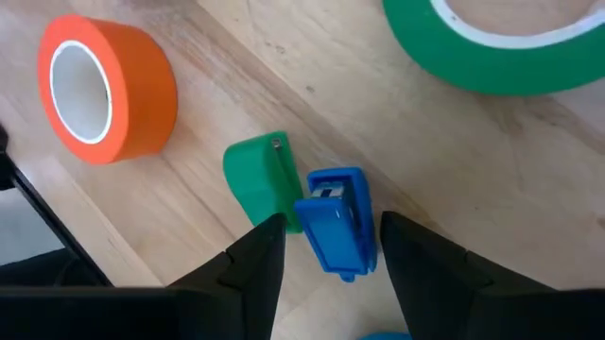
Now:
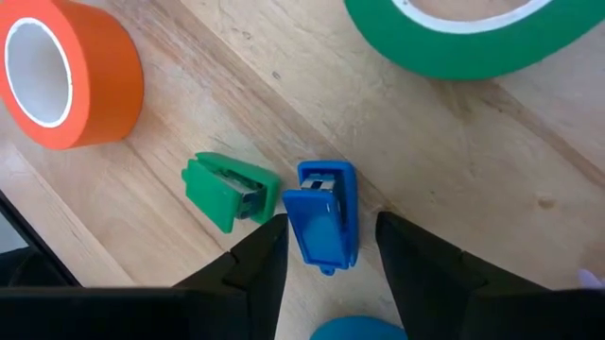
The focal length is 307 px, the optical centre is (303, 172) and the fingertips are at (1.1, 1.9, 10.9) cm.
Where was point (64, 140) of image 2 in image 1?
[104, 155]
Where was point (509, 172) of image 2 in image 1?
[564, 189]
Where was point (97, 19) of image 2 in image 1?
[134, 38]
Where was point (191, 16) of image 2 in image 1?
[224, 32]
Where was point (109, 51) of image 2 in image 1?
[145, 68]
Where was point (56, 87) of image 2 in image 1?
[96, 105]
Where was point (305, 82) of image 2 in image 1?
[340, 96]
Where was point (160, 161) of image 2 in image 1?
[193, 173]
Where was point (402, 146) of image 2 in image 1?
[442, 160]
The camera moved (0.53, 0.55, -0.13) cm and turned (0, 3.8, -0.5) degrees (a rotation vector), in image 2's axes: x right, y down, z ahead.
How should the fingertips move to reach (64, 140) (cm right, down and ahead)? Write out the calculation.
In image 1: (104, 155)
Lens distortion: small
Corrected for the turn = (104, 155) rotated by (0, -3.8, 0.5) degrees = (74, 152)
Shift in y = 152 - 140 = 12 px
Pixels from centre = 152 - 172 = -20 px
Depth = (focal length · move down - pixels from centre · move ahead) / shift = (307 · 0.55 - (-20) · (-0.13)) / 12 = (168.85 - 2.6) / 12 = 166.25 / 12 = 13.9 cm
Right of the camera ≈ -11.0 cm
Down from the camera ≈ -1.5 cm
From the fingertips = (right, down, depth) - fingertips = (-11.0, -1.5, 13.9) - (1.1, 1.9, 10.9) = (-12.1, -3.4, 3.0) cm
Between the fingers? no
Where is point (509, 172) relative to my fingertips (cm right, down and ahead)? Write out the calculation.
In image 1: (564, 189)
Lens distortion: small
Corrected for the turn = (564, 189) rotated by (0, -3.8, 0.5) degrees = (531, 190)
Shift in x = 531 - 509 = 22 px
Pixels from centre = 531 - 303 = 228 px
Depth = (focal length · move right - pixels from centre · move ahead) / shift = (307 · 0.53 - 228 · (-0.13)) / 22 = (162.71 - (-29.64)) / 22 = 192.35 / 22 = 8.7 cm
Right of the camera = (x - centre x) · depth / focal length = (509 - 303) · 8.7 / 307 = 5.8 cm
Down from the camera = (y - centre y) · depth / focal length = (172 - 172) · 8.7 / 307 = 0.0 cm
From the fingertips = (right, down, depth) - fingertips = (5.8, 0.0, 8.7) - (1.1, 1.9, 10.9) = (4.7, -1.9, -2.2) cm
Between the fingers? no
